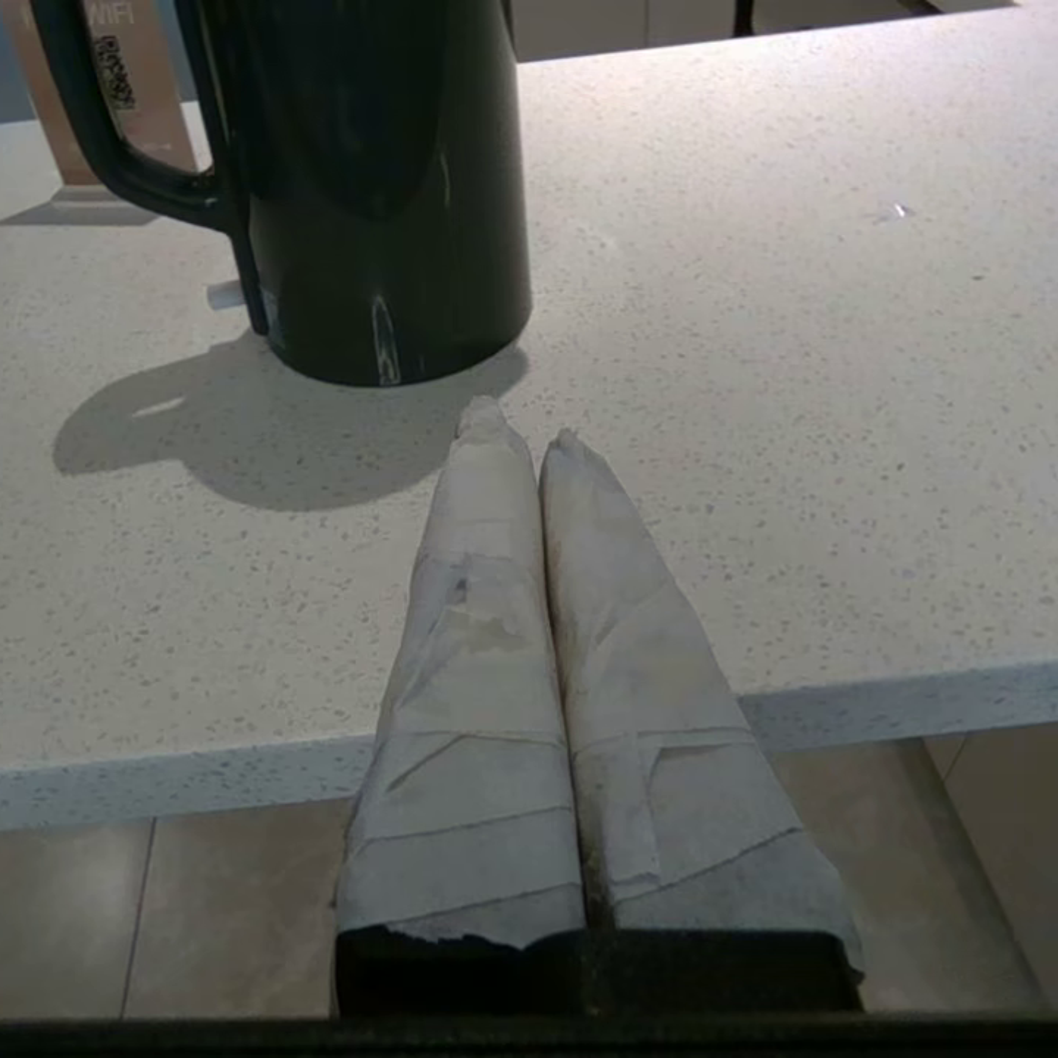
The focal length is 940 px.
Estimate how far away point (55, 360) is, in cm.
48.8
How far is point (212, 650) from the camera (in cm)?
34.4
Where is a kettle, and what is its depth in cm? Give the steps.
Pixel: (375, 178)
Edge pixels: (113, 193), (523, 193)
Apparent size = 523 - 113 = 410 px
Actual size ~ 18.1 cm
Depth = focal length * actual size / apparent size = 940 * 18.1 / 410 = 41.5 cm
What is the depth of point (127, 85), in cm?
57.2
